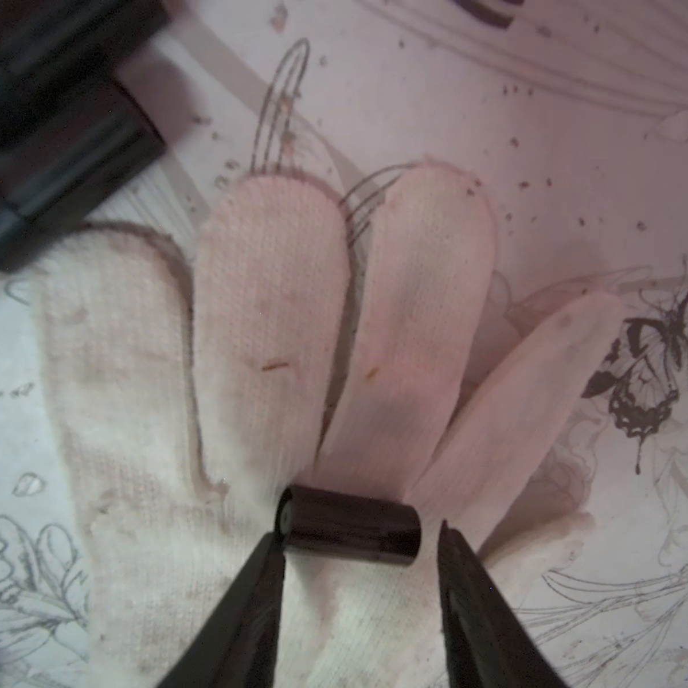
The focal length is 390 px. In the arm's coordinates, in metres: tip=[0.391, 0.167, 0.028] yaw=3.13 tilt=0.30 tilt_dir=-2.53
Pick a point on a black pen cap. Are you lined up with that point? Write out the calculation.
Black pen cap: pixel (350, 533)
Going straight down, the gripper lands at: (362, 558)
Gap right in the picture ≈ -0.004 m
Gap up in the picture ≈ 0.011 m
Picture right, in the arm's axes = (cos(yaw), sin(yaw)) = (cos(3.13), sin(3.13)) = (-1.000, 0.012)
Picture up, in the arm's axes = (-sin(yaw), cos(yaw)) = (-0.012, -1.000)
Move = gap right × picture right + gap up × picture up = -0.004 × (-1.000, 0.012) + 0.011 × (-0.012, -1.000) = (0.004, -0.011) m
New position = tip + move = (0.391, 0.167) + (0.004, -0.011) = (0.395, 0.156) m
Distance to move = √(0.004² + (-0.011)²) = 0.012 m
Lined up (within 0.02 m)? 0.012 < 0.02, so yes
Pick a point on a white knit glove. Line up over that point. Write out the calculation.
White knit glove: pixel (237, 358)
Going straight down, the gripper lands at: (362, 558)
Gap right in the picture ≈ -0.027 m
Gap up in the picture ≈ 0.047 m
Picture right, in the arm's axes = (cos(yaw), sin(yaw)) = (cos(3.13), sin(3.13)) = (-1.000, 0.012)
Picture up, in the arm's axes = (-sin(yaw), cos(yaw)) = (-0.012, -1.000)
Move = gap right × picture right + gap up × picture up = -0.027 × (-1.000, 0.012) + 0.047 × (-0.012, -1.000) = (0.026, -0.047) m
New position = tip + move = (0.391, 0.167) + (0.026, -0.047) = (0.417, 0.120) m
Distance to move = √(0.026² + (-0.047)²) = 0.054 m
Already lined up (within 0.02 m)? 0.054 ≥ 0.02, so no
